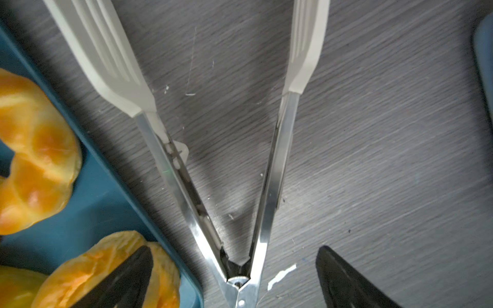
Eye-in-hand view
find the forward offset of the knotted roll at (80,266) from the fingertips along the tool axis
0.006 meters
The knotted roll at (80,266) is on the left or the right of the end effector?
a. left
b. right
a. left
